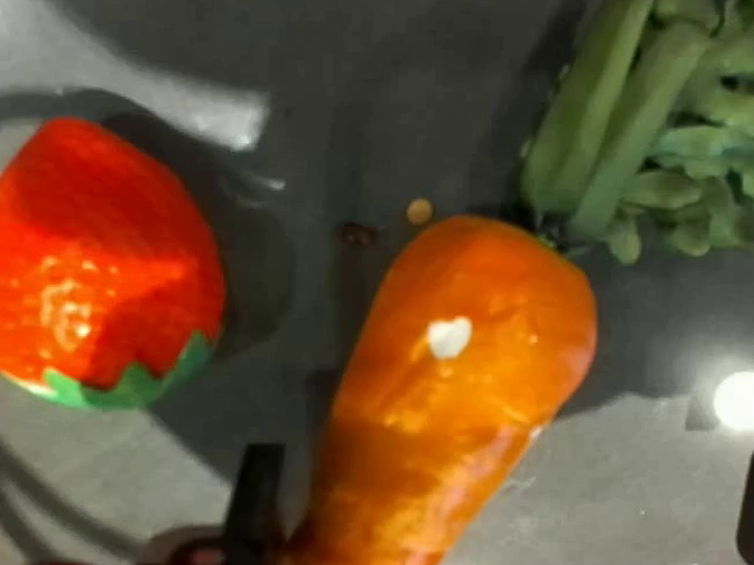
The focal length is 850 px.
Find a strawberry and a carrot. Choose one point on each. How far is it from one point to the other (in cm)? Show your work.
Strawberry: at (94, 286), depth ≈ 13.6 cm
Carrot: at (467, 370), depth ≈ 14.4 cm
Difference across the image ≈ 6.2 cm
Depth difference = 14.4 − 13.6 = 0.8 cm
Straight-line distance = √(difference across the image² + depth difference²) = √(6.2² + 0.8²) = 6.3 cm
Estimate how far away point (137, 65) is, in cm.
16.2
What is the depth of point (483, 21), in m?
0.16
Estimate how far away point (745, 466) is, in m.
0.20
